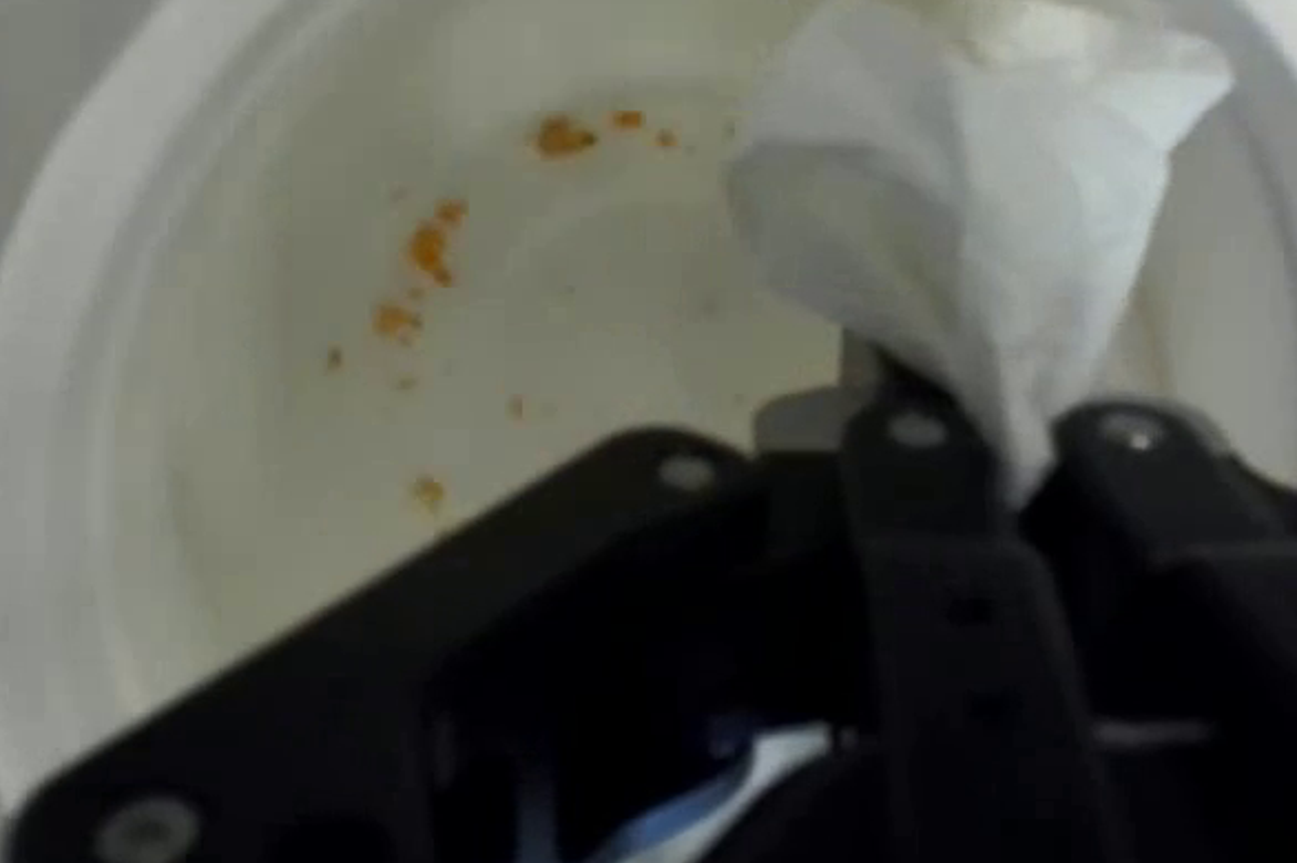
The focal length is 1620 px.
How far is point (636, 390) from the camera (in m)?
0.218
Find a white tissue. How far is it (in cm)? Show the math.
Pixel: (950, 162)
Edge pixels: (747, 108), (1135, 282)
Span in pixels = √((1135 − 747)² + (282 − 108)²) = 425 px
Real span ≈ 3.8 cm
Depth = focal length × real span ÷ span in pixels = 1620 × 3.8 ÷ 425 = 14.5 cm
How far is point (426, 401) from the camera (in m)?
0.214
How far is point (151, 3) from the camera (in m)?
0.197
